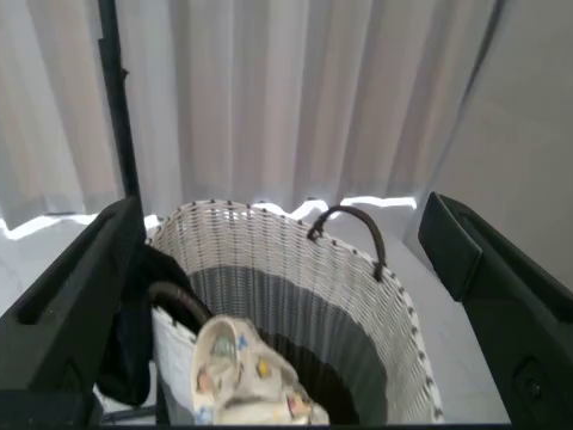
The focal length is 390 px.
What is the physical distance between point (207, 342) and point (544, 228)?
37.33 inches

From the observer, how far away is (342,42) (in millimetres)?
986

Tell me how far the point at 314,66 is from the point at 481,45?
50.4 cm

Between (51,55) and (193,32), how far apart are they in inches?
12.95

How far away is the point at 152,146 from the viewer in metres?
0.997

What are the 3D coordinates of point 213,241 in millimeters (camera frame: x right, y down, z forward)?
(-147, 52, 758)

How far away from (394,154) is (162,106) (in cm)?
71.4

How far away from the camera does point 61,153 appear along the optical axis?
955mm

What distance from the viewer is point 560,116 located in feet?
3.183

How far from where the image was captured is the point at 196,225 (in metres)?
0.725

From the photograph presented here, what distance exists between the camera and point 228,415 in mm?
357

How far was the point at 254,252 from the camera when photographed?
29.77 inches

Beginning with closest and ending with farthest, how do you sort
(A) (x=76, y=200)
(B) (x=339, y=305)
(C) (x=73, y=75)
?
1. (B) (x=339, y=305)
2. (C) (x=73, y=75)
3. (A) (x=76, y=200)

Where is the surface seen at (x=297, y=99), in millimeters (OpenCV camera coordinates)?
(28, -310, 1042)

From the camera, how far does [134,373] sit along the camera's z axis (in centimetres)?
48.0

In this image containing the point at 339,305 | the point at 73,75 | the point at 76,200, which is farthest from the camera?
the point at 76,200

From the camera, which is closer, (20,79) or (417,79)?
(20,79)

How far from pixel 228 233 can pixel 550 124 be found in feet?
2.731

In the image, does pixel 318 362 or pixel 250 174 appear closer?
pixel 318 362

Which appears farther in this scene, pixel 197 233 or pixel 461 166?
pixel 461 166

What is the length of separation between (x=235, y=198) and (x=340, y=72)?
461 mm

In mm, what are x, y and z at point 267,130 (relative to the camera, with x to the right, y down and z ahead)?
(-54, -234, 1069)

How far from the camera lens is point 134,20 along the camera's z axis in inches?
32.30
